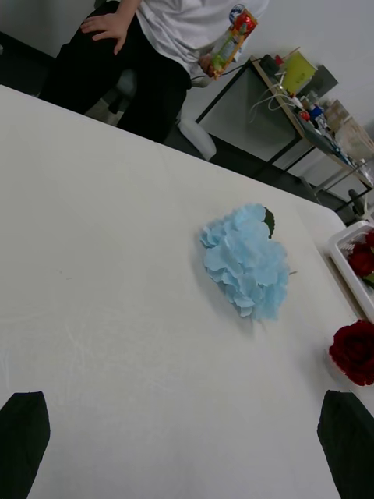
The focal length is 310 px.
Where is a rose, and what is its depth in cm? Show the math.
Location: (356, 352)
Edges: (351, 325), (351, 380)
Size in pixels = 380 − 325 = 55 px
Actual size ≈ 8.7 cm
Depth = focal length × actual size / size in pixels = 310 × 8.7 / 55 = 49.0 cm
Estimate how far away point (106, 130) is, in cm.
45.2
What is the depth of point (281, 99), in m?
1.978
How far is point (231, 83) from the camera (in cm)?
227.1
